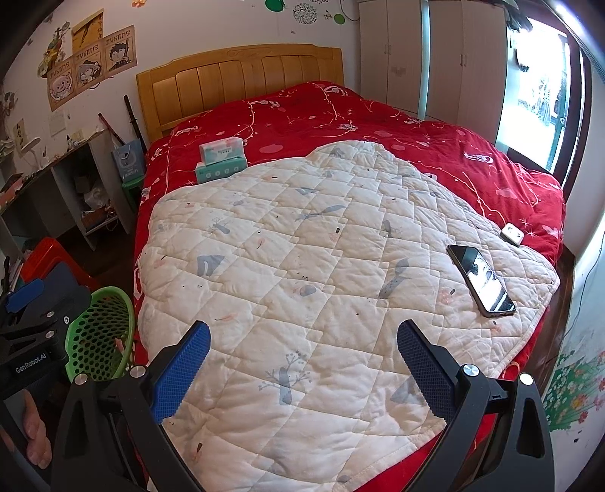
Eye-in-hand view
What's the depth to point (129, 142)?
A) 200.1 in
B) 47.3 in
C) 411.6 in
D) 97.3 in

B)

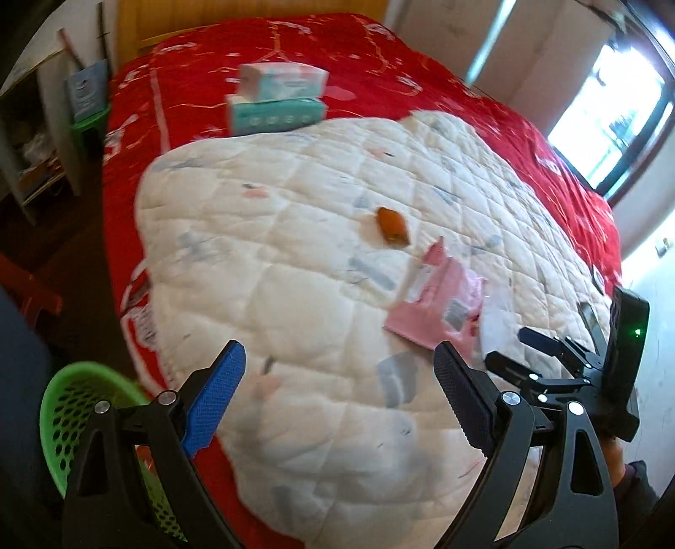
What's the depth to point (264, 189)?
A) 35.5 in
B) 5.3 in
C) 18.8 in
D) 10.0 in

D)

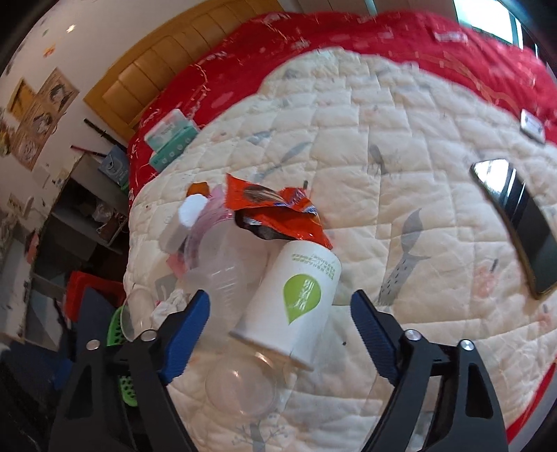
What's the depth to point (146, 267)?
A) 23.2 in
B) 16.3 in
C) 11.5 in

C)

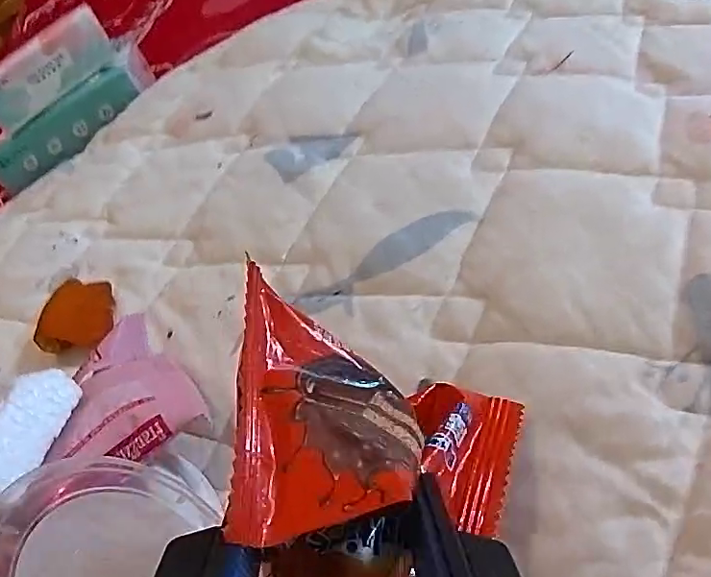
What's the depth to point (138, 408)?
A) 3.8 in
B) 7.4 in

B)

